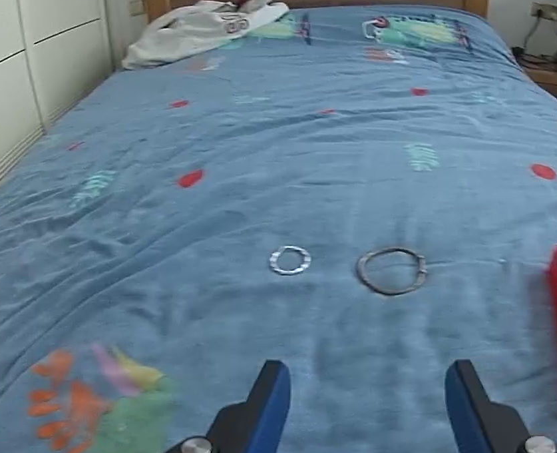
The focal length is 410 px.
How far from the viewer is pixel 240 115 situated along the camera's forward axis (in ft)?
2.567

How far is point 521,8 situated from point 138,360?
208.9 cm

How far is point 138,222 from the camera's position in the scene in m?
0.524

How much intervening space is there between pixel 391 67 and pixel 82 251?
895 mm

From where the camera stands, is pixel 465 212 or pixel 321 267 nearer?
pixel 321 267

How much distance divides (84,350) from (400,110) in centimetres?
67.8

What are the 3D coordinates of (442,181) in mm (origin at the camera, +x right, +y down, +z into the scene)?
(226, -66, 536)

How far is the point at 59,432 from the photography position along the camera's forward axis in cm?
30.4

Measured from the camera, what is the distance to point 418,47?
123.1 cm

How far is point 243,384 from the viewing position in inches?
12.84

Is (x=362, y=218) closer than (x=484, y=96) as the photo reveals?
Yes

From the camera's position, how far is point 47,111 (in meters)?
1.394

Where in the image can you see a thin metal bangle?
(394,270)

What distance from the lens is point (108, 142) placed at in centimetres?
78.4

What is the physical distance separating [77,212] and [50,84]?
1169 millimetres

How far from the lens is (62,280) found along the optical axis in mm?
459

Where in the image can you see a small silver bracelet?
[289,258]

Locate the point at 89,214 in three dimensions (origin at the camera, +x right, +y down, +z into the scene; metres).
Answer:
(-0.283, -0.023, 0.562)
